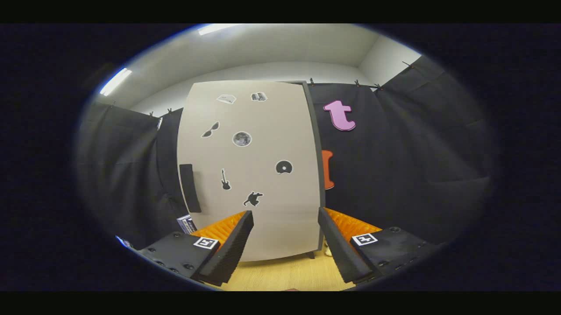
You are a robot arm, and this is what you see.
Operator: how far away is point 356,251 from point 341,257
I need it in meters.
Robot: 0.014m
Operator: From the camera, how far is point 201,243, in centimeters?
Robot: 7.0cm
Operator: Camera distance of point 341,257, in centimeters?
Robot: 7.5cm
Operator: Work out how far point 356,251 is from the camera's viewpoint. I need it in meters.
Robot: 0.068m
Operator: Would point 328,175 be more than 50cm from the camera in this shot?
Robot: yes
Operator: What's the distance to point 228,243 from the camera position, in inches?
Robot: 3.3in
